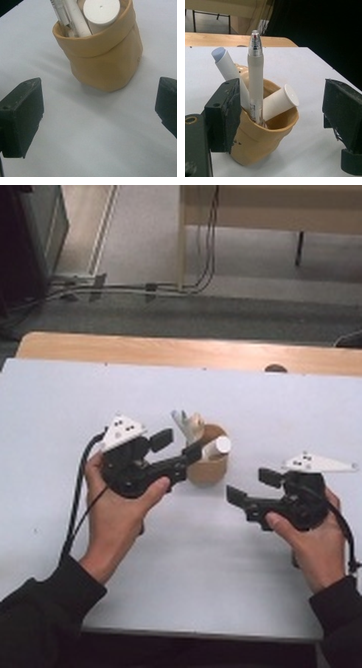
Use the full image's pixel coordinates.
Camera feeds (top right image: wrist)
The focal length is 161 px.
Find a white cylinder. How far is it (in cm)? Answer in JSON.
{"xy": [281, 101], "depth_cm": 16.7}
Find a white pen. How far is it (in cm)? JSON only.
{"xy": [255, 74], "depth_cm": 11.9}
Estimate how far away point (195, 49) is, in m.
0.329
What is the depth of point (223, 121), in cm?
7.2
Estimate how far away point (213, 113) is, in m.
0.071
